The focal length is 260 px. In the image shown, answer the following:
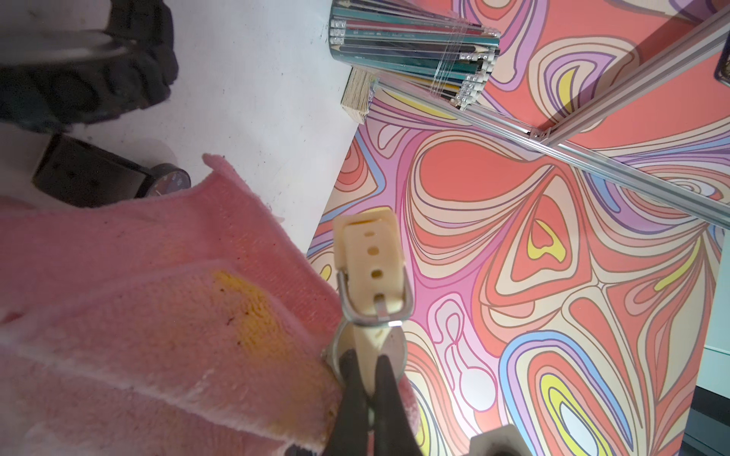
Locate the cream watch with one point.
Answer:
(373,268)

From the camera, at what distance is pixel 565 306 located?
1.986ft

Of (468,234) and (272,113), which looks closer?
(272,113)

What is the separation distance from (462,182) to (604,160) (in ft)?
1.130

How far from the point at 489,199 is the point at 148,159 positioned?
65.9 cm

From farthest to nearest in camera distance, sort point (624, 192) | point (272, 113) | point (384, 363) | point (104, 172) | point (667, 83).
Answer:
point (624, 192) > point (667, 83) > point (272, 113) > point (104, 172) > point (384, 363)

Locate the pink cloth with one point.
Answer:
(158,295)

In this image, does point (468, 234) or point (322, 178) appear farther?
point (468, 234)

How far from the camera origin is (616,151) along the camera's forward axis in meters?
0.599

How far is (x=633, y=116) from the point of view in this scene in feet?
1.642

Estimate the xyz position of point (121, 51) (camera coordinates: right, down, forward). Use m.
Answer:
(-0.077, -0.051, 0.080)

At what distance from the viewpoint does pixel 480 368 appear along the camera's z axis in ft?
1.946

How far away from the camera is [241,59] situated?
0.189 meters

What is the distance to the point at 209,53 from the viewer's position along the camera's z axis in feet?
0.531

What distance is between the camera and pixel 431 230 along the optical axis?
24.99 inches

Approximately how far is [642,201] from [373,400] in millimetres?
897

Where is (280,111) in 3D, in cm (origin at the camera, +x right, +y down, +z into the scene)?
(-8.9, -11.0, 26.4)

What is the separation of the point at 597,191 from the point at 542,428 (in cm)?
54.8

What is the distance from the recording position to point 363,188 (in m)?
0.655
